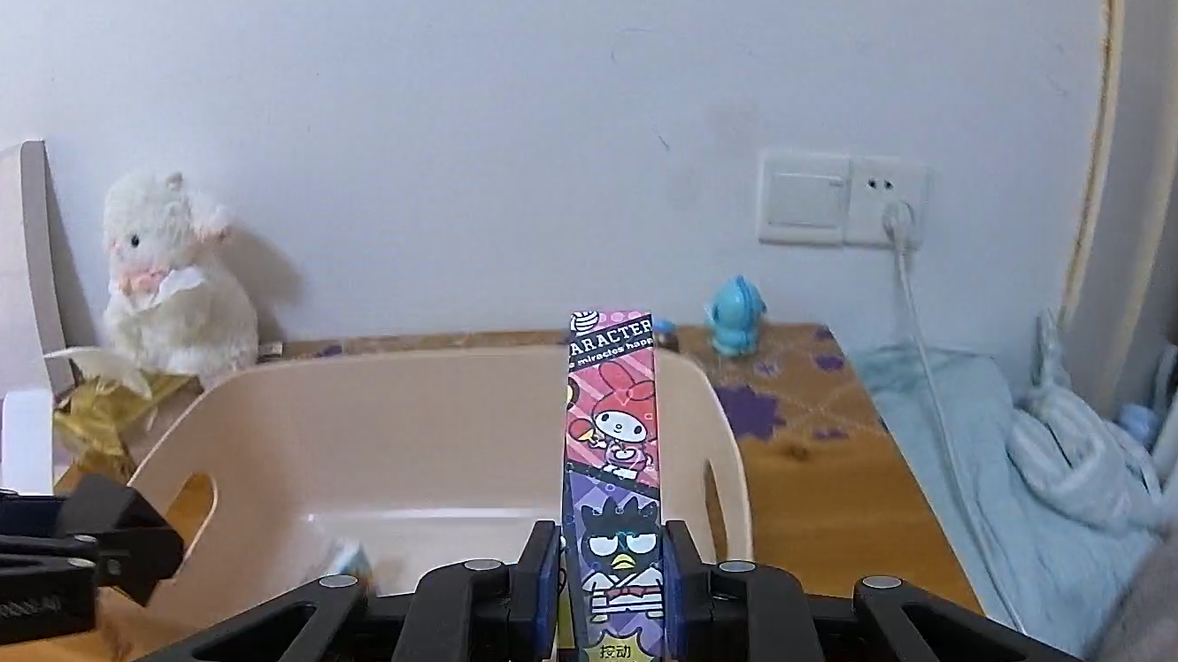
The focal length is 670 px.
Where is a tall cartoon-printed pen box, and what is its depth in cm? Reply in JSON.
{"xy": [615, 465], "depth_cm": 14.3}
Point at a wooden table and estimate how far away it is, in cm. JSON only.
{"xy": [830, 473], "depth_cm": 45.7}
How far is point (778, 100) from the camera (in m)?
0.549
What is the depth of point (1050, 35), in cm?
49.6
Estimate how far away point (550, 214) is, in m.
0.605
